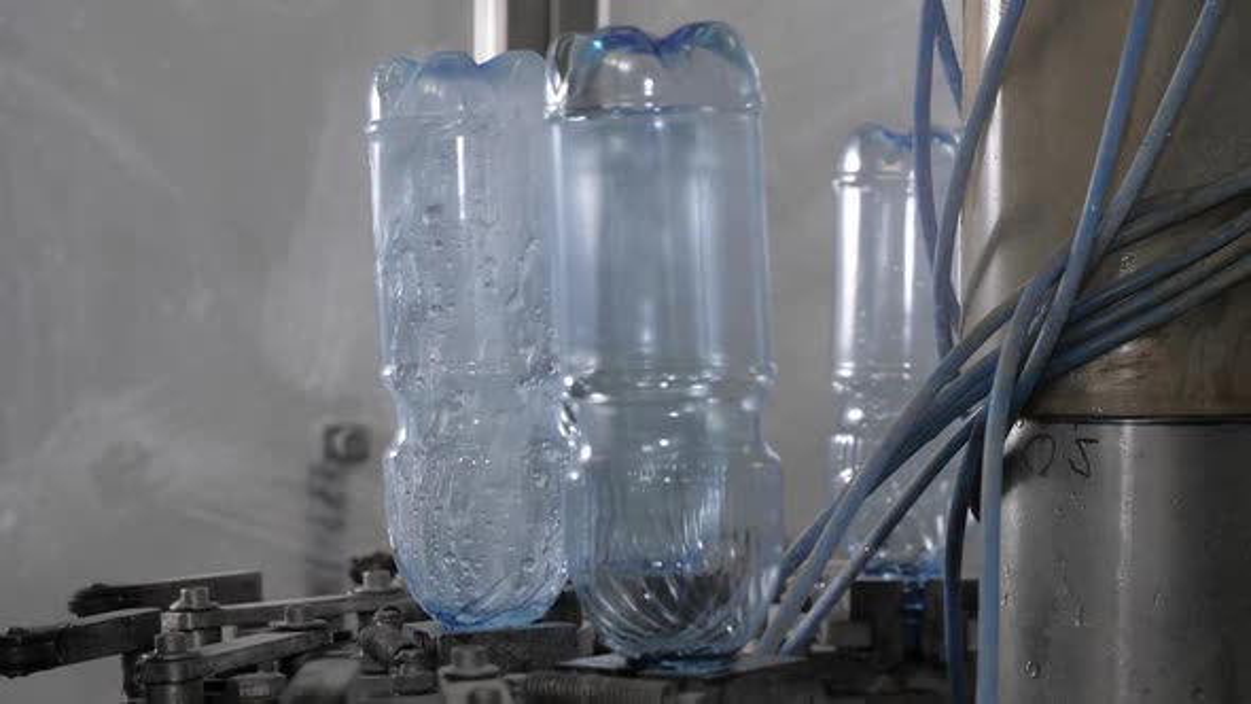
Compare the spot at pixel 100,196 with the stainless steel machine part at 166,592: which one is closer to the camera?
stainless steel machine part at 166,592
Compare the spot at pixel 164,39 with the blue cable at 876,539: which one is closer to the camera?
blue cable at 876,539
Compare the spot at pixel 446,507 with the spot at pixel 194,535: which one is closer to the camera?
spot at pixel 446,507
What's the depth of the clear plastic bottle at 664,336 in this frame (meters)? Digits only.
1.04
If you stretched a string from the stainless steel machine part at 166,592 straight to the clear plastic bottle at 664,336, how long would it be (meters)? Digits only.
0.34
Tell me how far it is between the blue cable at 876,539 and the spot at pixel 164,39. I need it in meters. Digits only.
0.61
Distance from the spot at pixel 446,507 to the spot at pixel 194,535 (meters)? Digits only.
0.44
